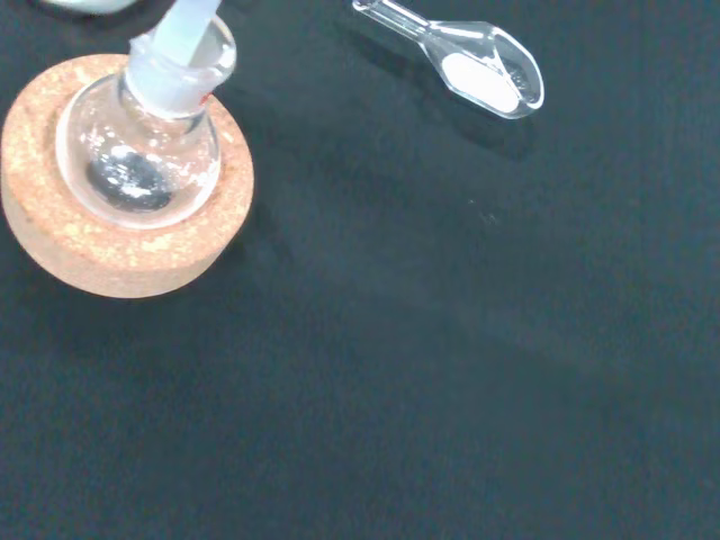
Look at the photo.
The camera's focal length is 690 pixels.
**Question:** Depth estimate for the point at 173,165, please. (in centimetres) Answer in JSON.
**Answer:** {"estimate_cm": 21.5}

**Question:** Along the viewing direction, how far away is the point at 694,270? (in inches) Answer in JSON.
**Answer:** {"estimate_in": 15.4}

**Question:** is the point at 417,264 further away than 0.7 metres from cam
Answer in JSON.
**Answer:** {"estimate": false}

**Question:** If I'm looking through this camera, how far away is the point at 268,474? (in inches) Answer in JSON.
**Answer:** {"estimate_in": 9.6}

